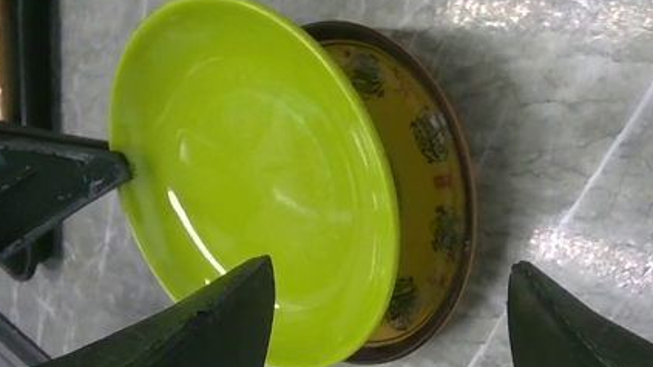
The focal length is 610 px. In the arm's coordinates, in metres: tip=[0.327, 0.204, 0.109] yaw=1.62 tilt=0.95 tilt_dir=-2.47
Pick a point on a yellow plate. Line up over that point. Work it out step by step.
Yellow plate: at (408, 108)
Spot straight below the gripper: (561, 219)
Gap right in the image ~ -0.066 m
Gap up in the image ~ 0.039 m
Image right, in the arm's axes = (cos(yaw), sin(yaw)) = (cos(1.62), sin(1.62)) = (-0.049, 0.999)
Image up, in the arm's axes = (-sin(yaw), cos(yaw)) = (-0.999, -0.049)
Move = gap right * image right + gap up * image up = -0.066 * (-0.049, 0.999) + 0.039 * (-0.999, -0.049) = (-0.036, -0.068) m
Target = tip + move = (0.327, 0.204) + (-0.036, -0.068) = (0.291, 0.136) m
Length of the move = sqrt((-0.036)**2 + (-0.068)**2) = 0.077 m
Lined up to begin with (within 0.02 m)? 0.077 >= 0.02, so no
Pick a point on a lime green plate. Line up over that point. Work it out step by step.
Lime green plate: at (247, 136)
Spot straight below the gripper: (561, 219)
Gap right in the image ~ -0.116 m
Gap up in the image ~ 0.029 m
Image right, in the arm's axes = (cos(yaw), sin(yaw)) = (cos(1.62), sin(1.62)) = (-0.049, 0.999)
Image up, in the arm's axes = (-sin(yaw), cos(yaw)) = (-0.999, -0.049)
Move = gap right * image right + gap up * image up = -0.116 * (-0.049, 0.999) + 0.029 * (-0.999, -0.049) = (-0.023, -0.117) m
Target = tip + move = (0.327, 0.204) + (-0.023, -0.117) = (0.304, 0.087) m
Length of the move = sqrt((-0.023)**2 + (-0.117)**2) = 0.119 m
Lined up to begin with (within 0.02 m)? 0.119 >= 0.02, so no
